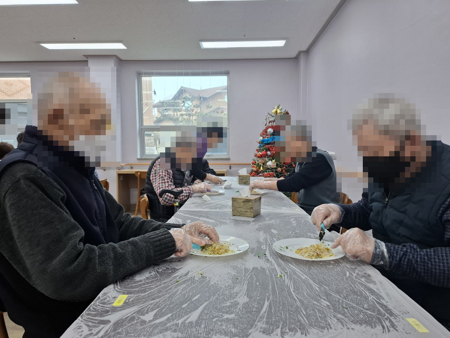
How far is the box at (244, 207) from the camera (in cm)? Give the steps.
Edges: (231, 206), (260, 206)
Actual span: about 14.4 cm
Span in pixels = 260 - 231 = 29 px
Focal length: about 300 px
Distance from the camera = focal length * actual span / span in pixels = 300 * 14.4 / 29 = 149.0 cm
